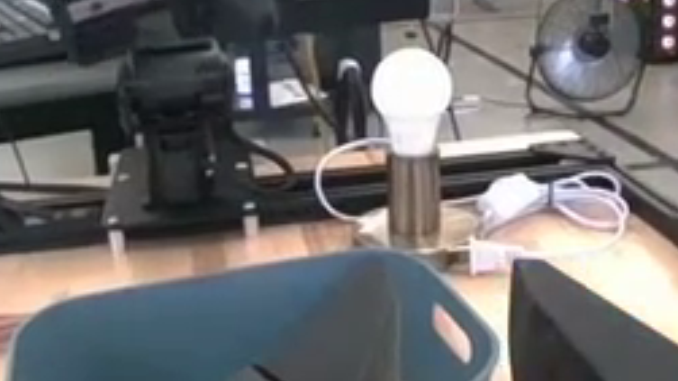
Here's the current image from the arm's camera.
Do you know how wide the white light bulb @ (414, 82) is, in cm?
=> 5.3
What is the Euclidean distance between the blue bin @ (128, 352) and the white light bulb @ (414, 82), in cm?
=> 26.9
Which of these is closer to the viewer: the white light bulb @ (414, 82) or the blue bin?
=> blue bin
